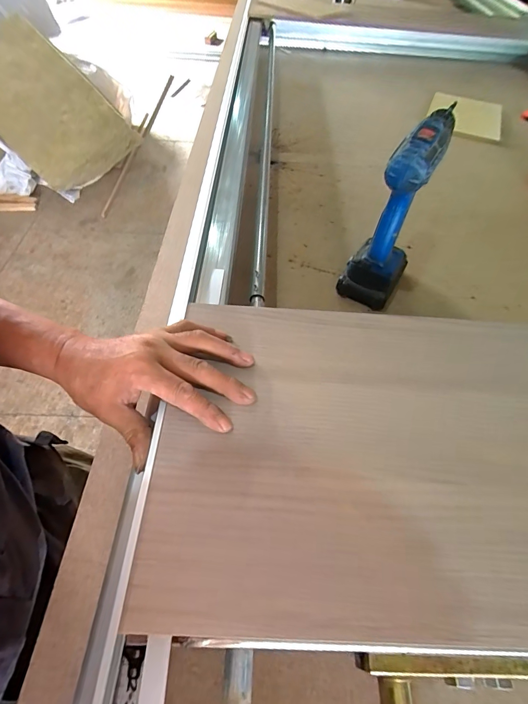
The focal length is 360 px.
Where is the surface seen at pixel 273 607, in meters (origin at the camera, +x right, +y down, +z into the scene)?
(0.006, 0.167, 0.233)

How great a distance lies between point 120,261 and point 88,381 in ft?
6.13

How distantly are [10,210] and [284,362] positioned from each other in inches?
103.86

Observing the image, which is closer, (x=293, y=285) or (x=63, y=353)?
(x=63, y=353)

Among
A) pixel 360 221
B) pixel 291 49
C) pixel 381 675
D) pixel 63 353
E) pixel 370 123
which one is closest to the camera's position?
pixel 381 675

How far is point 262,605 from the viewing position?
233 mm

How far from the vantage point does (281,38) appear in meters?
1.24

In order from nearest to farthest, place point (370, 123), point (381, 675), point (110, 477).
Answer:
point (381, 675), point (110, 477), point (370, 123)

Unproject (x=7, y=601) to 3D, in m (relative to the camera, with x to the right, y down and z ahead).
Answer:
(-0.189, 0.183, 0.262)

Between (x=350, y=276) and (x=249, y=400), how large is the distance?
11.55 inches

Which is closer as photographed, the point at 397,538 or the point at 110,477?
the point at 397,538

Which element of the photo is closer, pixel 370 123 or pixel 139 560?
pixel 139 560

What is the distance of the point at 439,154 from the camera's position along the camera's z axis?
0.39 meters

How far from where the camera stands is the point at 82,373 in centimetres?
30.3

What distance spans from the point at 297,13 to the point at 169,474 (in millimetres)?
1455

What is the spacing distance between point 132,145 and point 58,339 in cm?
262.1

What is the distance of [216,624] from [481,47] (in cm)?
159.3

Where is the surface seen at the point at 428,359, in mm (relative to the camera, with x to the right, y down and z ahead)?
(166, 7, 359)

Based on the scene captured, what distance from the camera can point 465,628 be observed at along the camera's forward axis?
231 millimetres

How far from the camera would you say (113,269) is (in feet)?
6.29

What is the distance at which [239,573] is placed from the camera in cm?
24.4

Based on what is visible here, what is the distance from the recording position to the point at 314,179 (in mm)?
747

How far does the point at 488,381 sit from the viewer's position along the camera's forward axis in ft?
1.15
